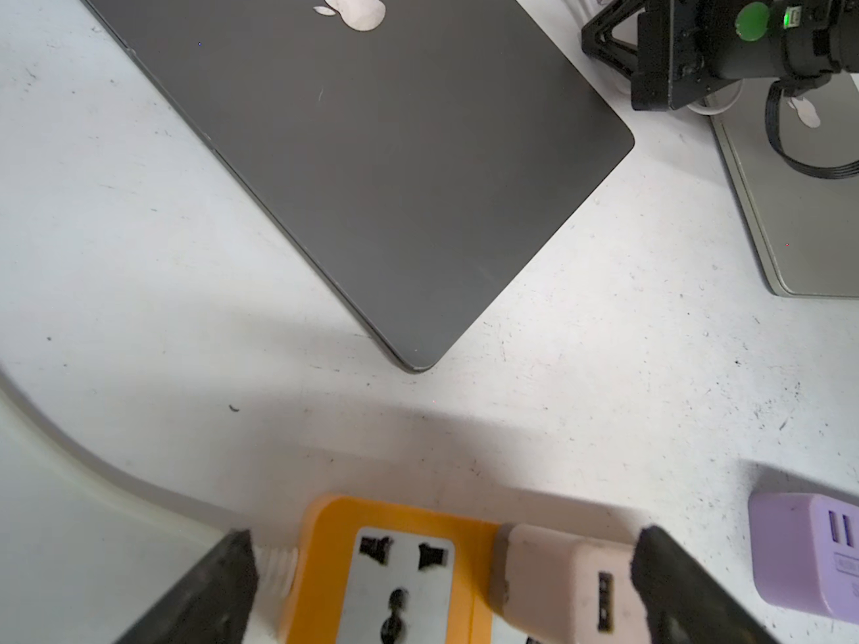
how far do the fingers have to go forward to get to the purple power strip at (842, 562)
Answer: About 6.7 cm
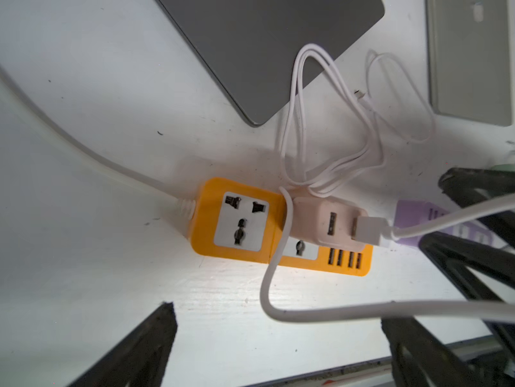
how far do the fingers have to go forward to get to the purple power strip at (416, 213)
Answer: About 13.9 cm
